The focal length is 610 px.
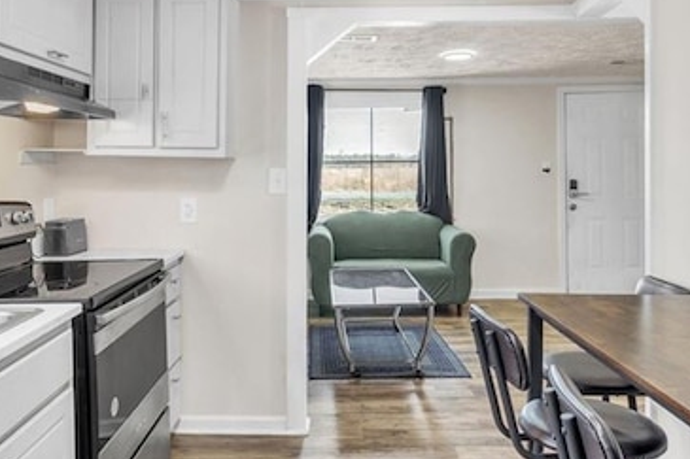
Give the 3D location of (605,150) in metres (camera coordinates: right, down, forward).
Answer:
(2.54, -0.79, 6.02)

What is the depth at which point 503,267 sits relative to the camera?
6.24m

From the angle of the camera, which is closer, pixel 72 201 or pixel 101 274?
pixel 101 274

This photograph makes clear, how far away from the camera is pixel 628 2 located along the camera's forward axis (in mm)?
2477

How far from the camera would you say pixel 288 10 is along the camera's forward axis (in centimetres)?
294

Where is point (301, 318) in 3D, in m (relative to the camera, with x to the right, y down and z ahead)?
(-0.22, 0.43, 3.07)

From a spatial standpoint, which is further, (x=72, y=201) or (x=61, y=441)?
(x=72, y=201)

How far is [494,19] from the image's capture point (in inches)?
117

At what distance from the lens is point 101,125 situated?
9.03 ft

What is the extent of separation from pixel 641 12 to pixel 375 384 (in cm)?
251

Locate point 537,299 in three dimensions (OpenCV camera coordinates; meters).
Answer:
(0.57, 0.20, 1.88)

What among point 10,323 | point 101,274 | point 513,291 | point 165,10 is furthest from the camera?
point 513,291

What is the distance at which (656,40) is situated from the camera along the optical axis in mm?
2281

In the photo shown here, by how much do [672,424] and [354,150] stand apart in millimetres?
4349

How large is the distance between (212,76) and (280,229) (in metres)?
0.82

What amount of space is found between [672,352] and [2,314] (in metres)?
1.68

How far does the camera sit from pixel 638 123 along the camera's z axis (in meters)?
5.97

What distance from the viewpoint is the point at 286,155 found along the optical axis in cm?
300

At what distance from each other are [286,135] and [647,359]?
2.07 meters

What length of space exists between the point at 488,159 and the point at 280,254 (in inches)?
144

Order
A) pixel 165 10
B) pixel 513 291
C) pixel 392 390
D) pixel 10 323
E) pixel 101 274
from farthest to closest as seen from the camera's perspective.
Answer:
pixel 513 291, pixel 392 390, pixel 165 10, pixel 101 274, pixel 10 323

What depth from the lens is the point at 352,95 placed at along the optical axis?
6.09 meters
